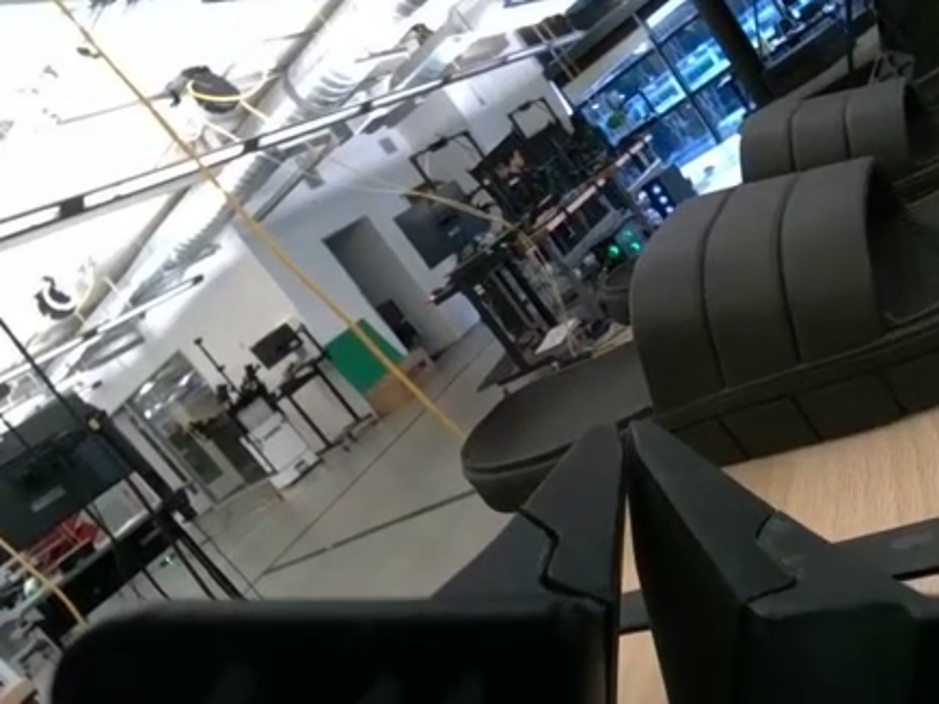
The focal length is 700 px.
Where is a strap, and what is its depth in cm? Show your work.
Location: (812, 132)
Opposite edges: (743, 130), (907, 128)
Size in pixels = √((907 − 743)² + (130 − 128)²) = 164 px
Physical size ≈ 6.7 cm
Distance = focal length × physical size ÷ size in pixels = 700 × 6.7 ÷ 164 = 28.6 cm
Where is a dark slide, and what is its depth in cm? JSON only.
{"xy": [931, 143], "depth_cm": 27.6}
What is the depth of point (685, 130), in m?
4.775
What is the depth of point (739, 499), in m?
0.076
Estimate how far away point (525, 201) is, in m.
4.725
